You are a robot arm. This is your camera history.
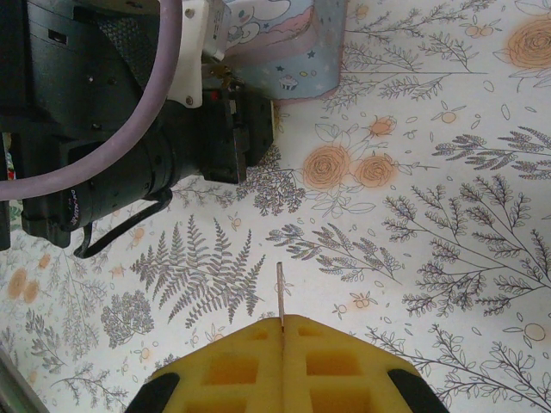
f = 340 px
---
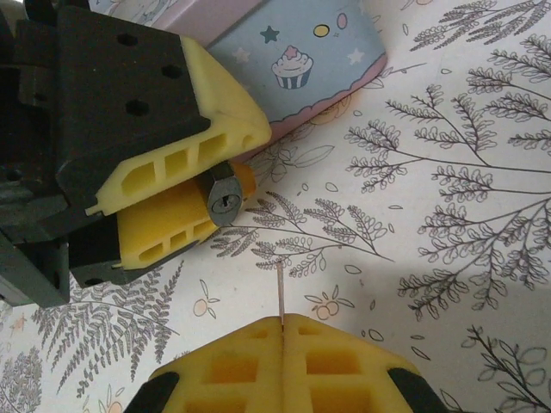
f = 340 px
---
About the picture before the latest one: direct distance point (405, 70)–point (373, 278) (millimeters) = 172
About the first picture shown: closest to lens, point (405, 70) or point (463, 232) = point (463, 232)
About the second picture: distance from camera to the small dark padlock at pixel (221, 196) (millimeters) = 121
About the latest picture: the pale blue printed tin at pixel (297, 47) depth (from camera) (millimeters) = 135
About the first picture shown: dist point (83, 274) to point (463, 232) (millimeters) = 382
